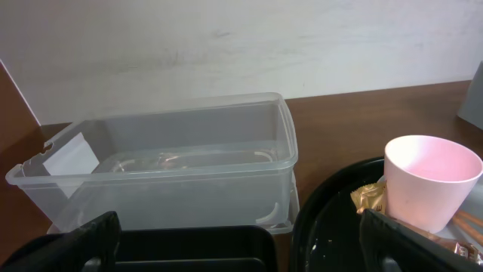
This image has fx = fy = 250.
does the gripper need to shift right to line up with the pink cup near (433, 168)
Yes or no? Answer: yes
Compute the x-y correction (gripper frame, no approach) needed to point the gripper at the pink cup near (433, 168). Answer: right by 20.0 centimeters, down by 6.9 centimeters
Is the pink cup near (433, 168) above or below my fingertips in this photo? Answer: above
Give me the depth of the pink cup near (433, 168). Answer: about 25.2 centimeters
